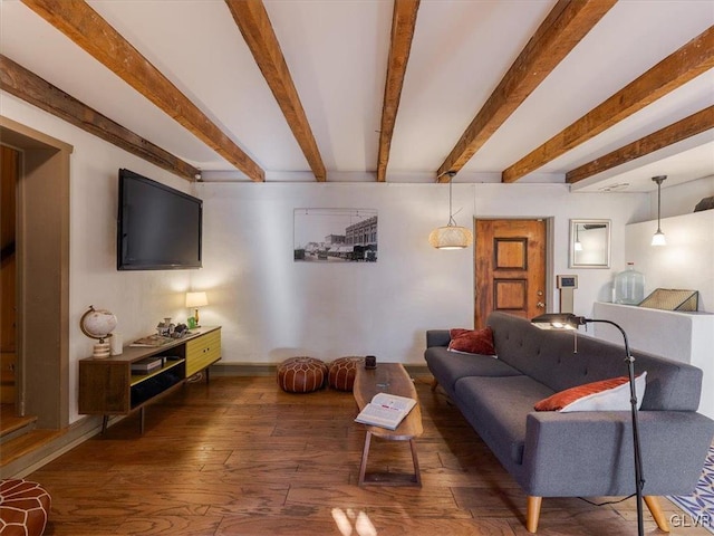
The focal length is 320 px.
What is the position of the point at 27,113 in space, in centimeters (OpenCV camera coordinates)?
(-220, -103, 210)

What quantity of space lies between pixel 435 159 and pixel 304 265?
6.75 ft

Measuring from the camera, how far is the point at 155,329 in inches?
134

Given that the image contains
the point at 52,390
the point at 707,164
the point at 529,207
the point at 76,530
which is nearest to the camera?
the point at 76,530

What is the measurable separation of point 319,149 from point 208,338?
2441 mm

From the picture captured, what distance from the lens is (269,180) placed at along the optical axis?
4.12m

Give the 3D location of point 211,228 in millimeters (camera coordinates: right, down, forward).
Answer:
(-1881, -512, 4078)

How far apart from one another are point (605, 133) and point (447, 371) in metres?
2.58

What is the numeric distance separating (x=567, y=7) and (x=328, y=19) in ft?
3.64

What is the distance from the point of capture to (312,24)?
1.62m

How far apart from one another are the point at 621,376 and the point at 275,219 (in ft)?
12.0

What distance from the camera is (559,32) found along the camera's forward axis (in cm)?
150

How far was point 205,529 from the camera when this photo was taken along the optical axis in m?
1.67

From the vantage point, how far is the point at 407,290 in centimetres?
411

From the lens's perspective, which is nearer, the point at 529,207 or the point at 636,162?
the point at 636,162

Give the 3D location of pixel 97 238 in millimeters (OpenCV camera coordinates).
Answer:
(-2195, -250, 2670)

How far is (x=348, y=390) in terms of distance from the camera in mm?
3488

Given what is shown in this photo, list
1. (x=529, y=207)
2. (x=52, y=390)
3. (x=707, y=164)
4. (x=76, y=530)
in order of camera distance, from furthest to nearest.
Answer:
(x=529, y=207) → (x=707, y=164) → (x=52, y=390) → (x=76, y=530)

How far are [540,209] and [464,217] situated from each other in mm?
990

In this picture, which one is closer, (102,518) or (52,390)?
(102,518)

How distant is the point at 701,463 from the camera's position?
160 cm

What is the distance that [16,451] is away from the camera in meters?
2.06

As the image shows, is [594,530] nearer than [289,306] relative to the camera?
Yes
